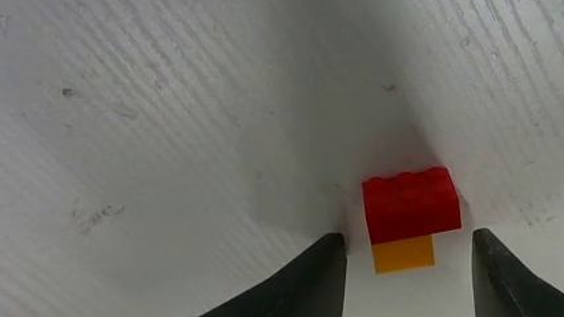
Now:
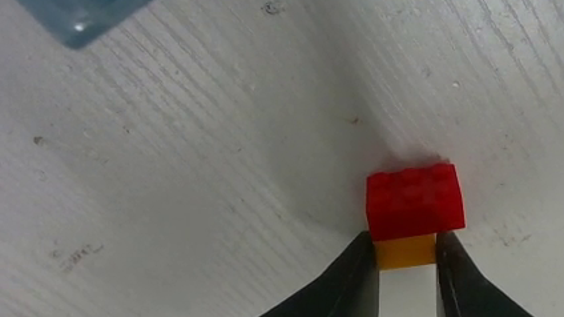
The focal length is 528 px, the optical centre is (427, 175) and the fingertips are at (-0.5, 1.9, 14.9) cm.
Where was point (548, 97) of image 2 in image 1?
out of view
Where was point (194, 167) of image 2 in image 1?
[224, 128]
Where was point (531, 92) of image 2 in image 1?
out of view
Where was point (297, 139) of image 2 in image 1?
[330, 105]
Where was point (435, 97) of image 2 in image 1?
[472, 71]
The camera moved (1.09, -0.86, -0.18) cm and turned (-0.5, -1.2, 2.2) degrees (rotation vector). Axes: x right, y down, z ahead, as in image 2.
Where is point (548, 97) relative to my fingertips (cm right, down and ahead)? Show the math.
Match in image 1: out of view, so can't triangulate
Depth by eye ≈ 13.8 cm
Right of the camera = (x - centre x) · depth / focal length = (548 - 427) · 13.8 / 528 = 3.2 cm
Down from the camera = (y - centre y) · depth / focal length = (97 - 175) · 13.8 / 528 = -2.0 cm
Offset = (right, down, depth) - fingertips = (3.2, -2.0, 13.8) - (-0.5, 1.9, 14.9) = (3.7, -3.9, -1.1) cm
Would closing now pinch that exact spot? no
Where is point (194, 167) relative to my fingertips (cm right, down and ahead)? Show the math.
Match in image 1: (224, 128)
Lens distortion: small
Without the rotation = (224, 128) rotated by (0.5, 1.2, -2.2) degrees = (235, 131)
Shift in x = 235 - 194 = 41 px
Pixels from centre = 235 - 427 = -192 px
Depth = (focal length · move right - pixels from centre · move ahead) / shift = (528 · 1.09 - (-192) · (-0.18)) / 41 = (575.52 - 34.56) / 41 = 540.96 / 41 = 13.2 cm
Right of the camera = (x - centre x) · depth / focal length = (194 - 427) · 13.2 / 528 = -5.8 cm
Down from the camera = (y - centre y) · depth / focal length = (167 - 175) · 13.2 / 528 = -0.2 cm
Offset = (right, down, depth) - fingertips = (-5.8, -0.2, 13.2) - (-0.5, 1.9, 14.9) = (-5.3, -2.1, -1.7) cm
Would closing now pinch that exact spot? no
